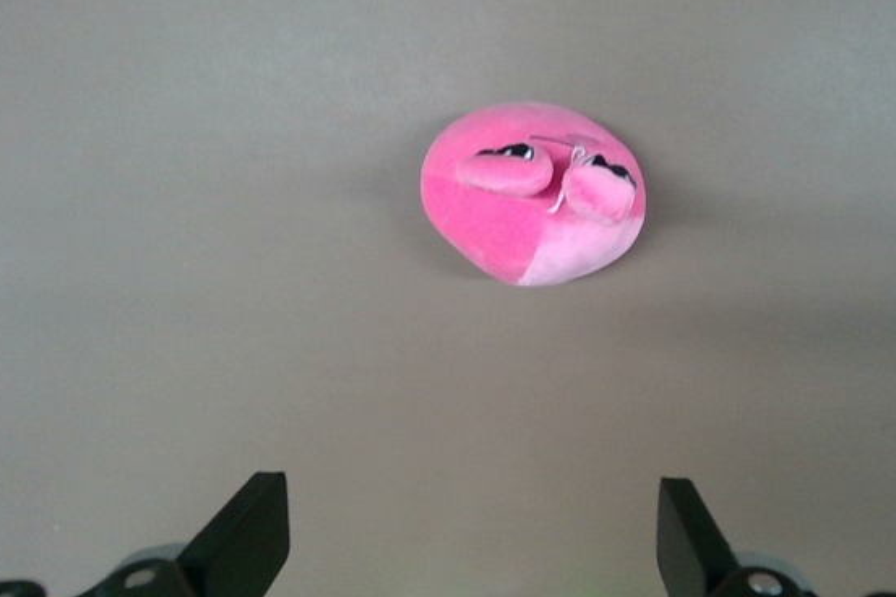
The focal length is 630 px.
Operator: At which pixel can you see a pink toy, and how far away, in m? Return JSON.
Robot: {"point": [534, 193], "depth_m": 0.411}
